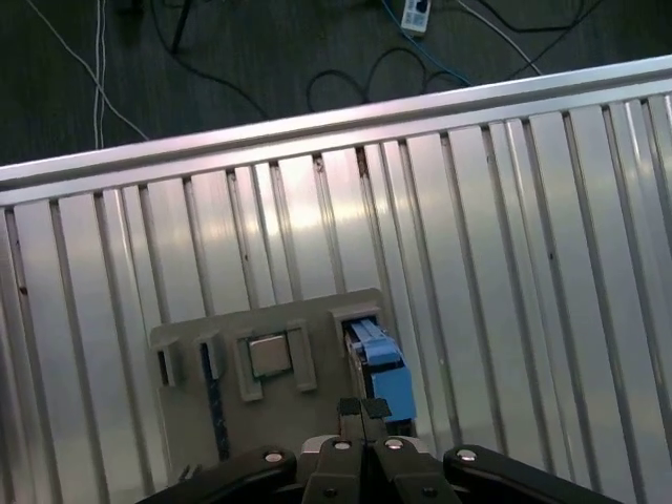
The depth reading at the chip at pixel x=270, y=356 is 35.7 cm.
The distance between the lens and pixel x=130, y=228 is 37.4 cm.
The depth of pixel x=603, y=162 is 39.3 cm.
